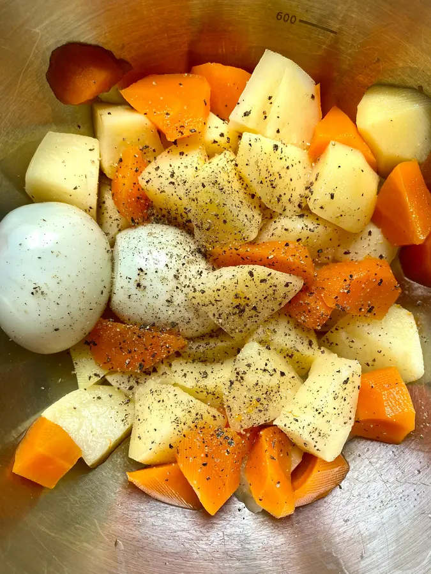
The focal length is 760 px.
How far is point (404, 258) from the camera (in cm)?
30.5
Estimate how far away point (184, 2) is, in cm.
28.0
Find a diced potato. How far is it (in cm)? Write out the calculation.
Location: (324, 406)
Opposite edges: (307, 451), (341, 358)
Size in the image = √((341 - 307)² + (451 - 358)²) = 99 px
Real size ≈ 3.6 cm
Distance from the camera = focal length · real size / size in the image = 760 · 3.6 / 99 = 27.6 cm
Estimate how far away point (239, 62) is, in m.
0.299
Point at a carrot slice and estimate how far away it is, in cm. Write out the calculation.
Location: (268, 257)
Opposite edges: (212, 251), (311, 261)
Size in the image = √((311 - 212)² + (261 - 251)²) = 100 px
Real size ≈ 3.6 cm
Distance from the camera = focal length · real size / size in the image = 760 · 3.6 / 100 = 27.4 cm
